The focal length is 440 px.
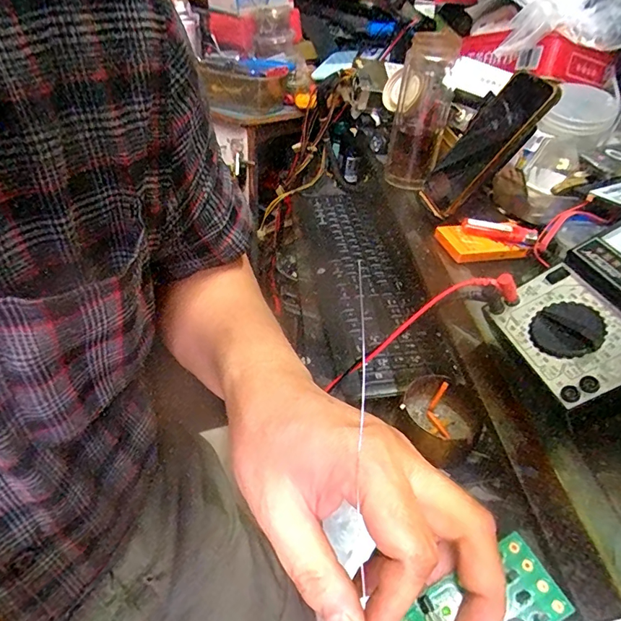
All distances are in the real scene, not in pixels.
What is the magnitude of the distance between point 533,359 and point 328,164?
25.53 inches

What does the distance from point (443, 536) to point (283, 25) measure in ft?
3.146

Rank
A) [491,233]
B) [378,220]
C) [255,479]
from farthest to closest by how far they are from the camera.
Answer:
[378,220]
[491,233]
[255,479]

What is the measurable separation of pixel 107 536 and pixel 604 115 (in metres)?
0.640

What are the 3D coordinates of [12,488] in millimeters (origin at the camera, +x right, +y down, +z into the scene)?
(-171, 102, 255)

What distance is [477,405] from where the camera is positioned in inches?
16.79

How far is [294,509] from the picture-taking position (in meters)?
0.198

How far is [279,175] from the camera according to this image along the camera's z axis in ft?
2.905

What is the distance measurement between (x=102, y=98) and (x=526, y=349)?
1.014ft

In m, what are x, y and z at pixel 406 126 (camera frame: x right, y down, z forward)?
(0.132, -0.251, 0.605)

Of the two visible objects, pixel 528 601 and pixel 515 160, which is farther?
pixel 515 160

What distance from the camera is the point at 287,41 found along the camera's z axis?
88.5cm

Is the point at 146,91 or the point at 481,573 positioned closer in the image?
the point at 481,573

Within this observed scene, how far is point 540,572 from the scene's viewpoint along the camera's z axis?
19.8cm

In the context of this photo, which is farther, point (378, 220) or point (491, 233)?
point (378, 220)

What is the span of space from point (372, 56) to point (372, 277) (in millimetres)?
504

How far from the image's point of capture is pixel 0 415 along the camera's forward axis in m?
0.226

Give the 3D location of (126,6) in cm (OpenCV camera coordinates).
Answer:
(-8.9, -14.6, 21.3)

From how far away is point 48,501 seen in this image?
273 mm

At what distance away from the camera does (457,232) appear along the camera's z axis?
502mm

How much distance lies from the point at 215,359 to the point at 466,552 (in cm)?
18.2

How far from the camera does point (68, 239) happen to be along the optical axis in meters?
0.234

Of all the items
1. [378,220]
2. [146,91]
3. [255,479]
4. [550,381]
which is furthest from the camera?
[378,220]
